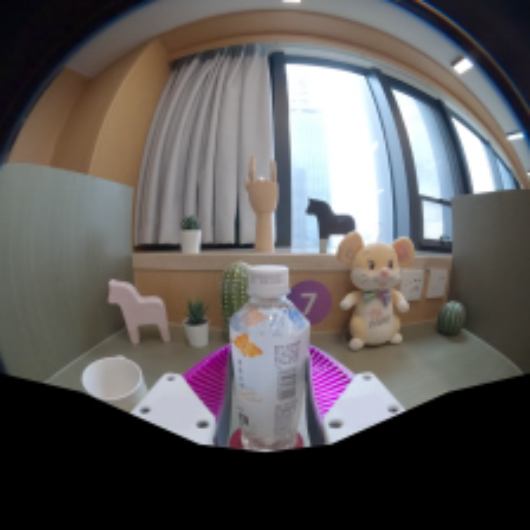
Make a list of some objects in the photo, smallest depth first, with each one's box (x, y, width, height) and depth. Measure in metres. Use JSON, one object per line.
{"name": "pink horse figurine", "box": [109, 279, 61, 66], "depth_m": 0.390}
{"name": "mouse plush toy", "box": [336, 232, 78, 118], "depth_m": 0.392}
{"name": "green cactus", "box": [220, 260, 28, 81], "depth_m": 0.419}
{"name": "small potted plant", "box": [182, 300, 26, 48], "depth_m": 0.428}
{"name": "green cactus", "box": [180, 215, 21, 15], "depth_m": 0.511}
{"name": "small potted plant", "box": [180, 215, 21, 38], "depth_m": 0.512}
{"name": "black horse figurine", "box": [305, 199, 50, 54], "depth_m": 0.537}
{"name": "wooden hand model", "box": [246, 156, 33, 95], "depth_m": 0.565}
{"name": "gray curtain", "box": [135, 45, 137, 199], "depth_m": 0.718}

